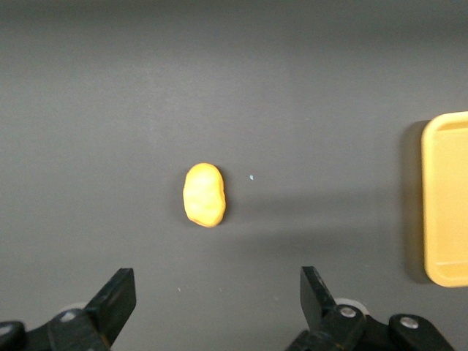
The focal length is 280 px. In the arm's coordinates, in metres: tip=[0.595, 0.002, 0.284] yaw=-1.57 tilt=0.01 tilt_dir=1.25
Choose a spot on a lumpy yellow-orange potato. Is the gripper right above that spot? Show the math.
Lumpy yellow-orange potato: pixel (203, 188)
Where the gripper would land: (232, 203)
Offset right in the image ≈ -0.038 m
Offset up in the image ≈ 0.030 m
Image right, in the arm's axes = (cos(yaw), sin(yaw)) = (cos(-1.57), sin(-1.57)) = (0.001, -1.000)
Image up, in the arm's axes = (-sin(yaw), cos(yaw)) = (1.000, 0.001)
Move = offset right × image right + offset up × image up = -0.038 × (0.001, -1.000) + 0.030 × (1.000, 0.001) = (0.030, 0.038) m
Target = tip + move = (0.595, 0.002) + (0.030, 0.038) = (0.625, 0.040) m
Distance to move = √(0.030² + 0.038²) = 0.048 m
Lined up (within 0.02 m)? 0.048 ≥ 0.02, so no
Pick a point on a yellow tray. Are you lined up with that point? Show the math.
Yellow tray: pixel (446, 133)
Where the gripper would land: (232, 203)
Offset right in the image ≈ 0.327 m
Offset up in the image ≈ 0.104 m
Image right, in the arm's axes = (cos(yaw), sin(yaw)) = (cos(-1.57), sin(-1.57)) = (0.001, -1.000)
Image up, in the arm's axes = (-sin(yaw), cos(yaw)) = (1.000, 0.001)
Move = offset right × image right + offset up × image up = 0.327 × (0.001, -1.000) + 0.104 × (1.000, 0.001) = (0.104, -0.327) m
Target = tip + move = (0.595, 0.002) + (0.104, -0.327) = (0.699, -0.325) m
Distance to move = √(0.104² + (-0.327)²) = 0.343 m
Lined up (within 0.02 m)? 0.343 ≥ 0.02, so no
